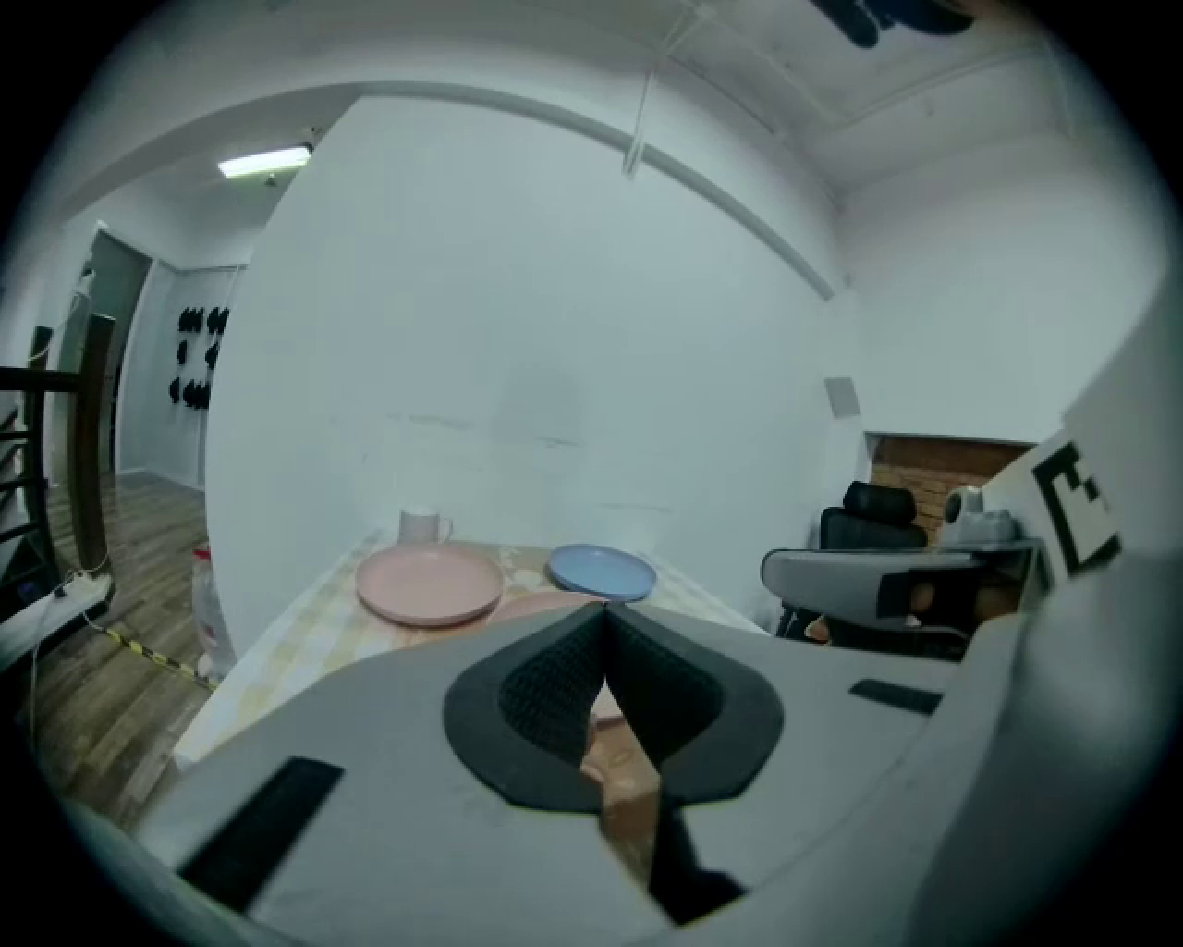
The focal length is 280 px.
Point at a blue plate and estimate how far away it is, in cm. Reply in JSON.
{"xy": [599, 570], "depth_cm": 65.2}
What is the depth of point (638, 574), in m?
0.64
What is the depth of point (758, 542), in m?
1.07
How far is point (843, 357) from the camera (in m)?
1.24
